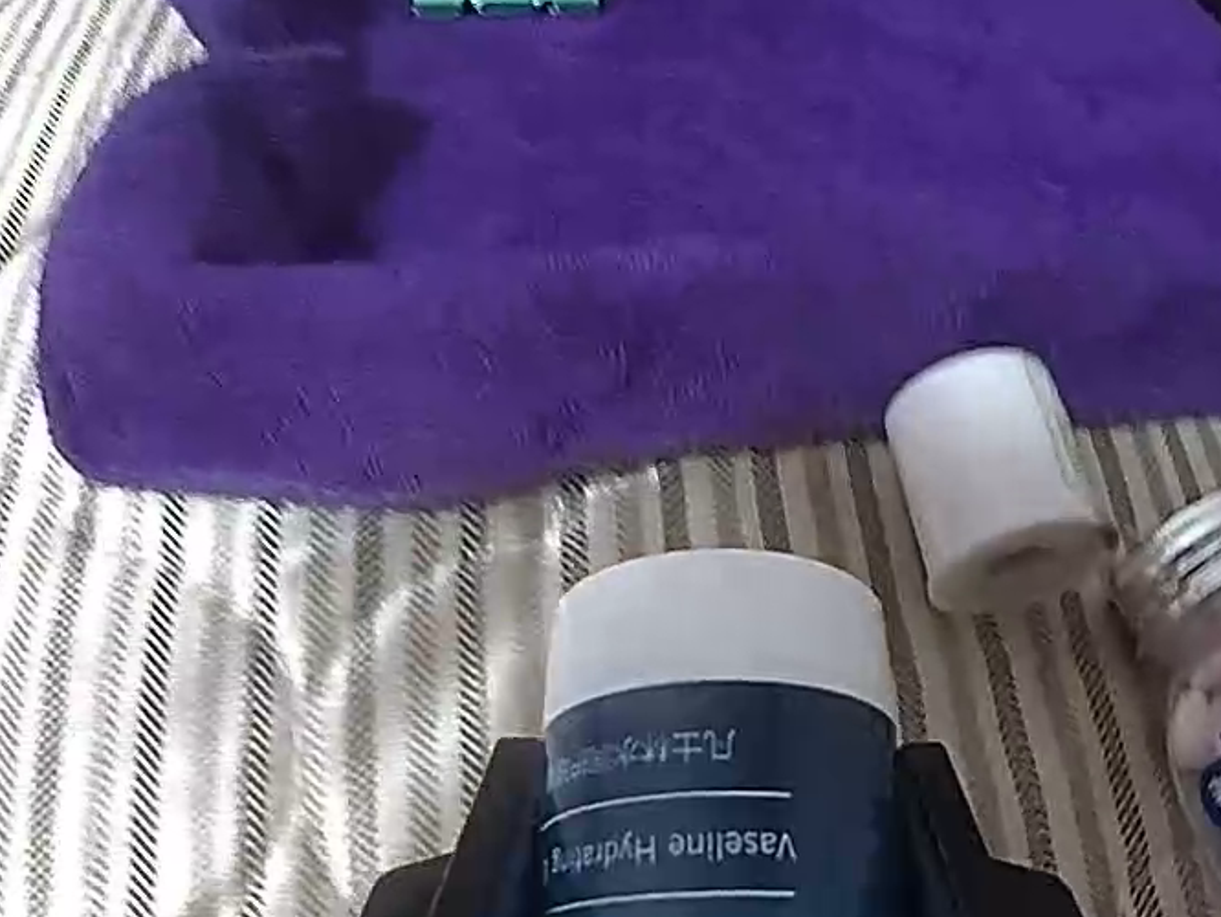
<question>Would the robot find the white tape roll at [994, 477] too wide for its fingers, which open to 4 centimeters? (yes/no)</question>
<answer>No</answer>
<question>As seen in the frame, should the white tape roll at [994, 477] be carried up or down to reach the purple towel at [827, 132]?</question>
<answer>up</answer>
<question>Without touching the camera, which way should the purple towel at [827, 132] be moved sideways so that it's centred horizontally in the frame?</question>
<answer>left</answer>
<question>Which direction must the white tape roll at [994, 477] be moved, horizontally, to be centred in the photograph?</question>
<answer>left</answer>
